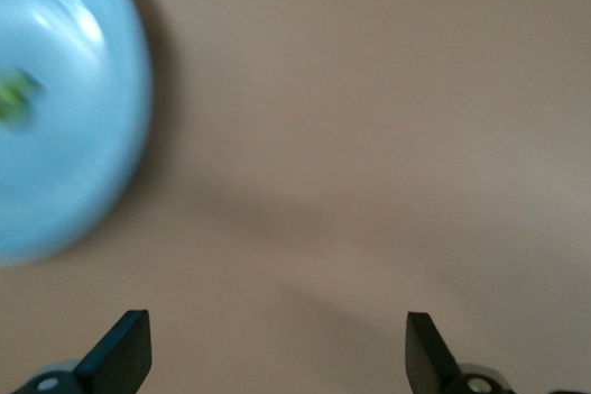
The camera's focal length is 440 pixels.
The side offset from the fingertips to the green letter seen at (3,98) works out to 159 mm to the left.
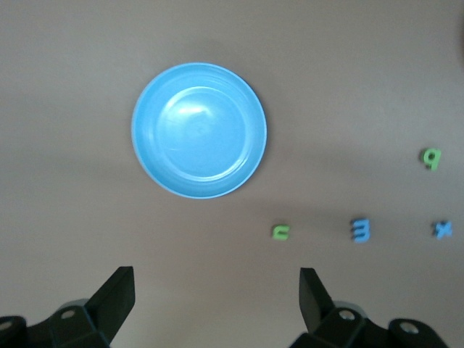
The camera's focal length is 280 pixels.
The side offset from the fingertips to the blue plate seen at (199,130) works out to 44 mm to the left.
